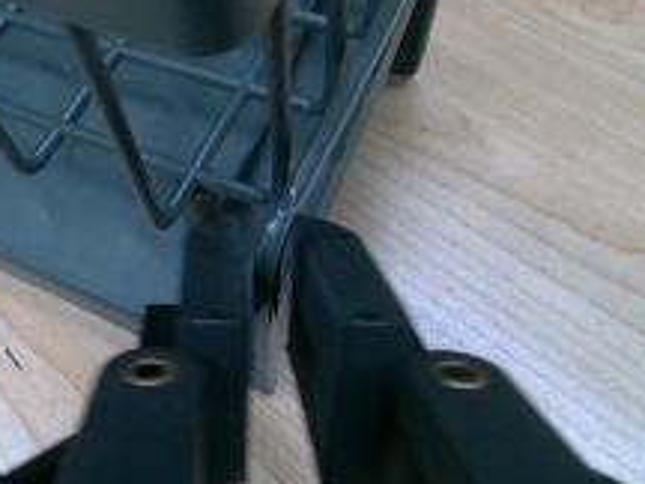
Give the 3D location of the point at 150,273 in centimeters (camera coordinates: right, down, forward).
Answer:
(-3.2, 0.6, 11.8)

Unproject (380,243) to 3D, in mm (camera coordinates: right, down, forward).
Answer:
(13, 0, 153)

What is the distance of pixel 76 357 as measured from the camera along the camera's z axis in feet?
0.449

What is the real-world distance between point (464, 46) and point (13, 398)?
0.471 feet

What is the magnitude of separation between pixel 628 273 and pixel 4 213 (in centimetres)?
13.4

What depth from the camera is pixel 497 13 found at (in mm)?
187

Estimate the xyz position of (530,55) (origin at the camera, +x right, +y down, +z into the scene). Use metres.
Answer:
(0.053, -0.049, 0.180)

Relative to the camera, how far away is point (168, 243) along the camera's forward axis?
120 millimetres

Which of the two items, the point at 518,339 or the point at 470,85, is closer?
the point at 518,339

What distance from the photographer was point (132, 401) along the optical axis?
2.46 inches

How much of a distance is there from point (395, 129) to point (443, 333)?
54 mm

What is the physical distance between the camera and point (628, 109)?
0.567ft

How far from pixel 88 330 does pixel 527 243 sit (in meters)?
0.100

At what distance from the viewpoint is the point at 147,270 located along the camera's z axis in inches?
4.67

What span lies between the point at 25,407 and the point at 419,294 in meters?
0.089

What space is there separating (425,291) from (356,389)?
0.073 metres

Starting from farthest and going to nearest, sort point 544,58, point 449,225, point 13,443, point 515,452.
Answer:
point 544,58 → point 449,225 → point 13,443 → point 515,452

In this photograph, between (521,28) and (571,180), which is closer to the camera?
(571,180)

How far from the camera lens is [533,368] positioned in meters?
0.140

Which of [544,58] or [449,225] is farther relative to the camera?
[544,58]

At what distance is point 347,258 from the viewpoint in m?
0.091

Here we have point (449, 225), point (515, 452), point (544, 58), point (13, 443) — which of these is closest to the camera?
point (515, 452)

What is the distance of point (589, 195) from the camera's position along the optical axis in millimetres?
161
